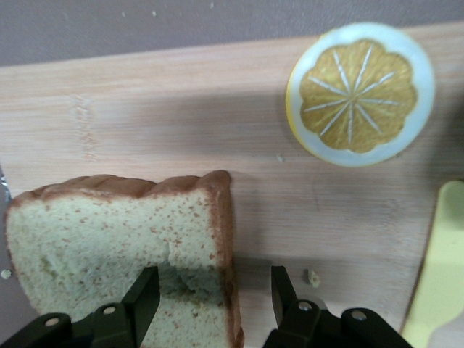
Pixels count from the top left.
end effector line-up move for the cutting board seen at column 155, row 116 (inches; use signs: + is left and up): (+1.1, +3.6)
distance from camera to the cutting board (inches): 5.6
